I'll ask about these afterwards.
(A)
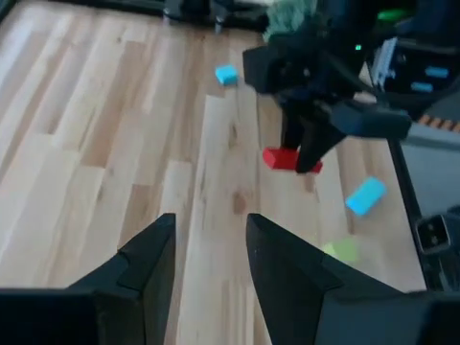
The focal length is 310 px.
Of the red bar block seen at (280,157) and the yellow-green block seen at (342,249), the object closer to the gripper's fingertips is the red bar block.
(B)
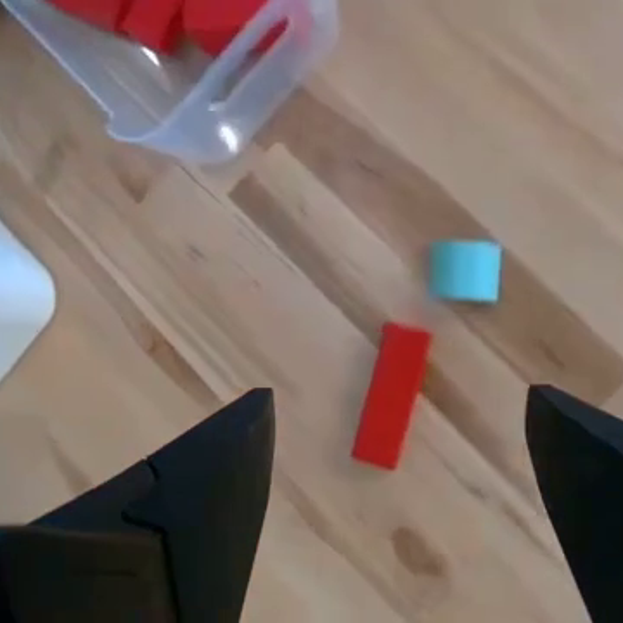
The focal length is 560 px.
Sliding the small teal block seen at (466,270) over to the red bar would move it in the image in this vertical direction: down.
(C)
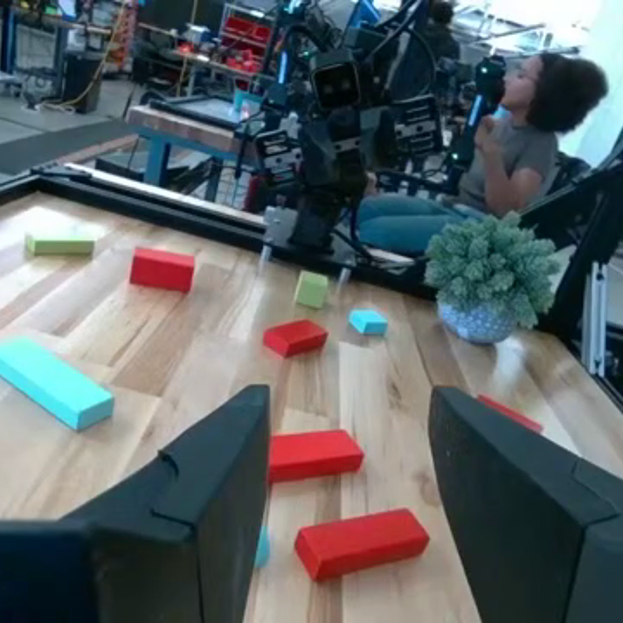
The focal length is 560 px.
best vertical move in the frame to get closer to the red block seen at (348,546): down
